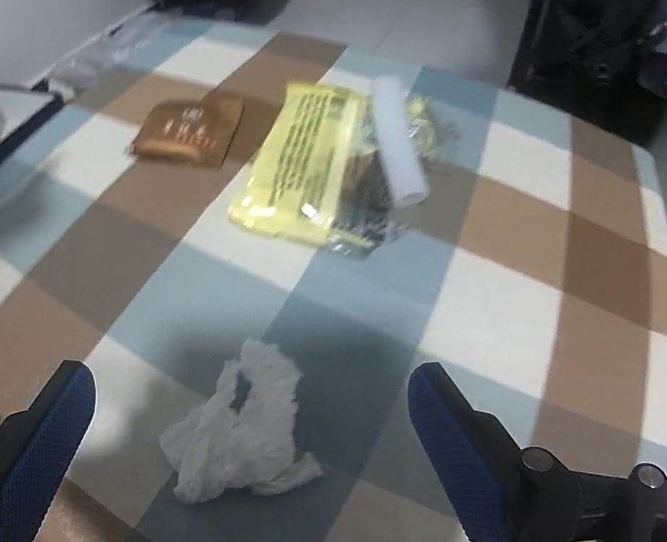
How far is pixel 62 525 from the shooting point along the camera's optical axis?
0.132m

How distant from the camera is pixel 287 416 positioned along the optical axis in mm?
150

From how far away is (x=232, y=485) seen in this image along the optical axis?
0.465ft

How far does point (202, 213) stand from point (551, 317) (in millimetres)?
190

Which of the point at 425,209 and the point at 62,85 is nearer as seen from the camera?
the point at 425,209

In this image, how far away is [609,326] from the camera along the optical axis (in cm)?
20.4

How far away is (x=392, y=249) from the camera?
0.223 metres

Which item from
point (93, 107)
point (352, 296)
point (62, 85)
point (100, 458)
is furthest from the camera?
point (62, 85)

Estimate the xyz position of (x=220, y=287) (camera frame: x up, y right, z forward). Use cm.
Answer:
(-0.8, -5.3, 20.3)

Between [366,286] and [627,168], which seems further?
[627,168]

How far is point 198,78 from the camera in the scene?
0.301m

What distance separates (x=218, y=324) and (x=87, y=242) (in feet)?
0.294

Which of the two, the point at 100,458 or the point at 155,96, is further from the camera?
the point at 155,96

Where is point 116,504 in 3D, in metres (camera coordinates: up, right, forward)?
(-0.094, -0.080, 0.142)

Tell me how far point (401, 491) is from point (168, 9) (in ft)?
4.379

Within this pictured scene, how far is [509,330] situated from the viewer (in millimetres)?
201

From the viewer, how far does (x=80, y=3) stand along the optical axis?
35.96 inches

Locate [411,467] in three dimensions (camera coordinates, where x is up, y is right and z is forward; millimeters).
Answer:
(-78, 33, 164)

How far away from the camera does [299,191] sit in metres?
0.226

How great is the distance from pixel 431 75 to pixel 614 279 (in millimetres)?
204

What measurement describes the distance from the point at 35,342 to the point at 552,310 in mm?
256

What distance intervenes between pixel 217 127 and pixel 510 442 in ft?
0.807

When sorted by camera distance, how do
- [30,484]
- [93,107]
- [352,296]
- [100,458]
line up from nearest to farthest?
[30,484] → [100,458] → [352,296] → [93,107]
